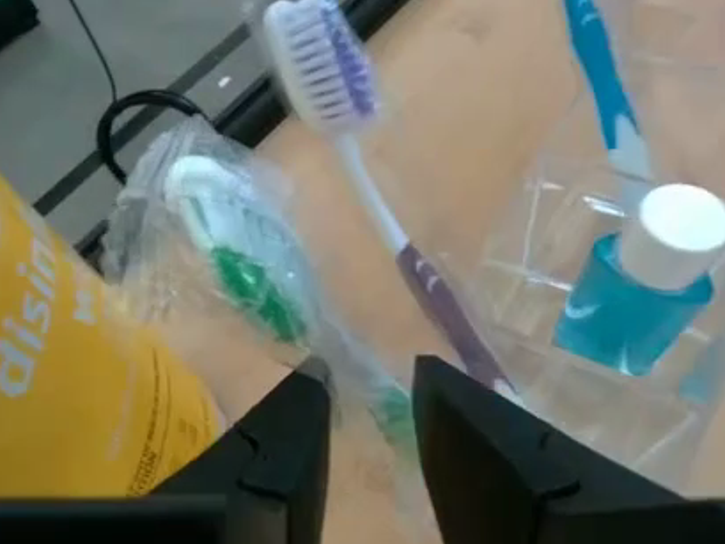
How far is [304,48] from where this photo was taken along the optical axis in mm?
117

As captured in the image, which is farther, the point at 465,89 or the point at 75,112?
the point at 75,112

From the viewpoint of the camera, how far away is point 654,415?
22.4cm

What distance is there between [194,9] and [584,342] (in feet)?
6.701

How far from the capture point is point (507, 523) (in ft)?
0.219

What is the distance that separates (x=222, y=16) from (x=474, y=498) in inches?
81.04

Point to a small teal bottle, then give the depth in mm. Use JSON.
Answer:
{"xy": [623, 296], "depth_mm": 182}

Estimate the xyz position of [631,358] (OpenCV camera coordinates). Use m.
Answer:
(0.094, 0.030, 0.208)

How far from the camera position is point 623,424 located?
0.223 metres

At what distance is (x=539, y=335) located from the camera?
0.805 ft

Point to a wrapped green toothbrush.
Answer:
[249,270]

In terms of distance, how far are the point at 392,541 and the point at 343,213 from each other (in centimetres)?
15.3

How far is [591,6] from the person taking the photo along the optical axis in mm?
193

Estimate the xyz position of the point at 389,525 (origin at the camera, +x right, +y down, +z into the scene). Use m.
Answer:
(0.009, 0.094, 0.213)

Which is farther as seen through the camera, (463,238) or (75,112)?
(75,112)

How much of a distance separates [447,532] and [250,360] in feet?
0.584

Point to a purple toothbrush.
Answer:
(353, 146)

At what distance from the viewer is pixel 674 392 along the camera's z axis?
8.95 inches

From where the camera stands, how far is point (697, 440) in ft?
0.714
